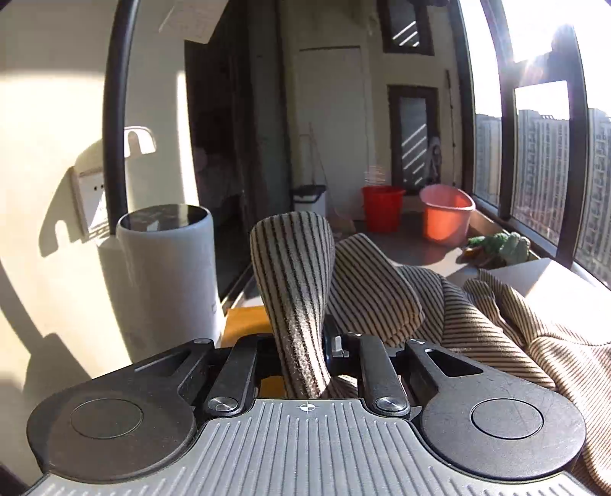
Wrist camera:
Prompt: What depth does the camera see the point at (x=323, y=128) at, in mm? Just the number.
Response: 2221

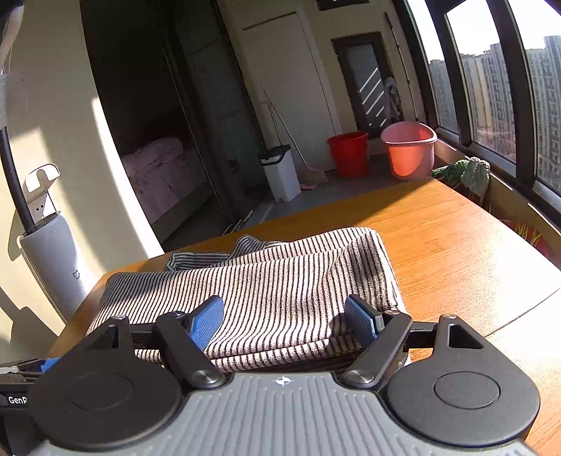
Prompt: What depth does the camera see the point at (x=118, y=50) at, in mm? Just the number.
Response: 1123

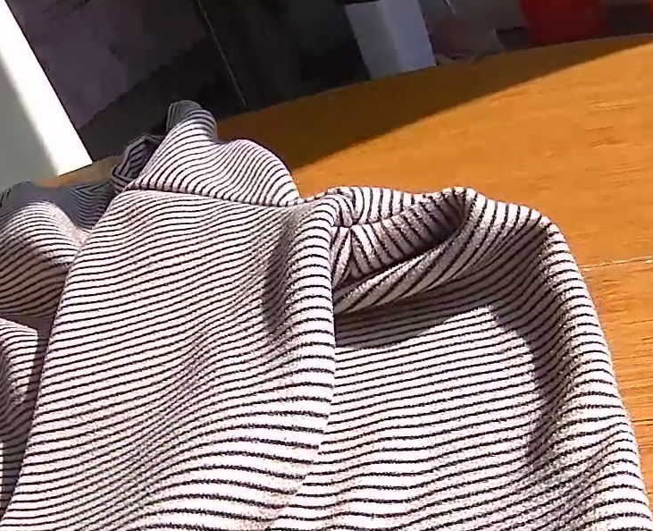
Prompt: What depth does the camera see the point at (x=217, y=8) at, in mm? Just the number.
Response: 1702

